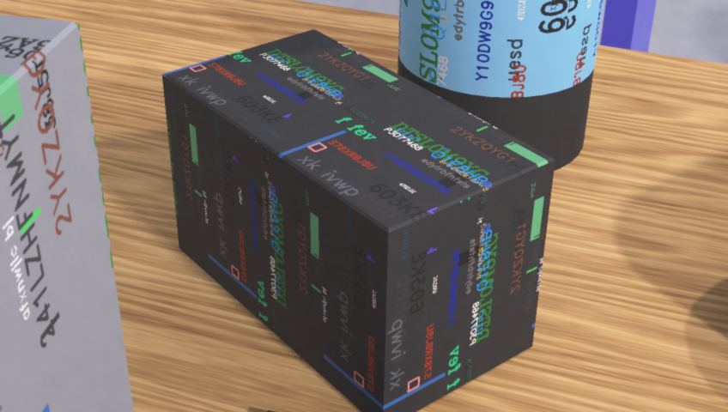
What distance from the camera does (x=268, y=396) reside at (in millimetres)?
350

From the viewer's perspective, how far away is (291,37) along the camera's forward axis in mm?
407

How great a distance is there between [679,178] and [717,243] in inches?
1.96

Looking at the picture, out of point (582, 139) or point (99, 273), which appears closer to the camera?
point (99, 273)

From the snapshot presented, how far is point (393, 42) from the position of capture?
0.590 m

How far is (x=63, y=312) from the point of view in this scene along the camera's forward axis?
199 millimetres

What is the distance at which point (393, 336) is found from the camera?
1.046 ft

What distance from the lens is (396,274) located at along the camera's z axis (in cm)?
30.7

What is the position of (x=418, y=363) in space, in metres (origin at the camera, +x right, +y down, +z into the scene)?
(0.017, 0.049, 0.333)

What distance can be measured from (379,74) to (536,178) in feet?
0.260

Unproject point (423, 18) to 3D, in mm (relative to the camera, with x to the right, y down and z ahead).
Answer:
(25, -78, 446)

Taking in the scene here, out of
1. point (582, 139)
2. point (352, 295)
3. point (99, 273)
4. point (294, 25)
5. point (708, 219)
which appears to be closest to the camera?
point (99, 273)

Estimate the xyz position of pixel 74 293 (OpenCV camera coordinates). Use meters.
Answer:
(-0.055, 0.016, 0.203)

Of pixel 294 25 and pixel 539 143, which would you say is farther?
pixel 294 25

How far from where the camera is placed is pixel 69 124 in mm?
192

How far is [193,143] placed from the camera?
378mm

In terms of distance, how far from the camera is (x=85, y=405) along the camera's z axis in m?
0.214

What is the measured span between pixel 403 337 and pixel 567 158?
0.606 ft

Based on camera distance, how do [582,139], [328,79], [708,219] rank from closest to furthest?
1. [328,79]
2. [708,219]
3. [582,139]

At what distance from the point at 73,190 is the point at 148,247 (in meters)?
0.227

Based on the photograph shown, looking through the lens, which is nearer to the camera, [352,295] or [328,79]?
[352,295]

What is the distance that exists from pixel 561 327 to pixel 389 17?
288 millimetres

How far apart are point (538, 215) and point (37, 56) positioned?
19.6 centimetres
